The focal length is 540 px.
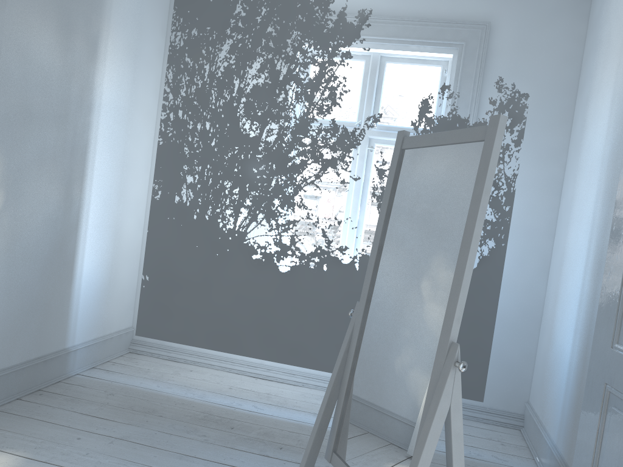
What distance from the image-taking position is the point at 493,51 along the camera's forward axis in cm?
344

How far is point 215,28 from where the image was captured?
3264 millimetres

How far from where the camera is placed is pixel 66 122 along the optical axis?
2988 mm

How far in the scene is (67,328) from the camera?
3259mm

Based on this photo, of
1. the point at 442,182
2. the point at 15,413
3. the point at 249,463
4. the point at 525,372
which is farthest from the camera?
the point at 525,372

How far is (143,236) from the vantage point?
397 cm

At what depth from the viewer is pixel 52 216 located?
2.99 metres

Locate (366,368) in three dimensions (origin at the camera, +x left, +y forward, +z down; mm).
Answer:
(-177, 1731, 403)

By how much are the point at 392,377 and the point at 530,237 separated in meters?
2.20

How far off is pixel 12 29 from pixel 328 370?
7.86 ft

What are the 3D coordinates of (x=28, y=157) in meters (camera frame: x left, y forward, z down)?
(1.44, 2.75, -0.44)

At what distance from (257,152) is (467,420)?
2151mm

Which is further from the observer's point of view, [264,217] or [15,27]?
[264,217]

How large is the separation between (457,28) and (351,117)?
88cm

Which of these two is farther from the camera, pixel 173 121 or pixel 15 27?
pixel 173 121

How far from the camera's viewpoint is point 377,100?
12.1 ft

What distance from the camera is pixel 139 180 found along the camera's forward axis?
151 inches

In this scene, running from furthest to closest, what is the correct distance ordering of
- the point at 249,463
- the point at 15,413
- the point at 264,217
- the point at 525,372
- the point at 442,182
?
the point at 525,372 → the point at 264,217 → the point at 15,413 → the point at 249,463 → the point at 442,182

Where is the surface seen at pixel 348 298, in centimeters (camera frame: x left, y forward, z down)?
(-21, 314, 32)

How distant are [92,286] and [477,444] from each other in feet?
8.30

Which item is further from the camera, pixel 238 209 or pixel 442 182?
pixel 238 209

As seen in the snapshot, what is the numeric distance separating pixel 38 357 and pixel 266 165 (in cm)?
169

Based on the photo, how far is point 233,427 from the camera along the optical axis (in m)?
2.87
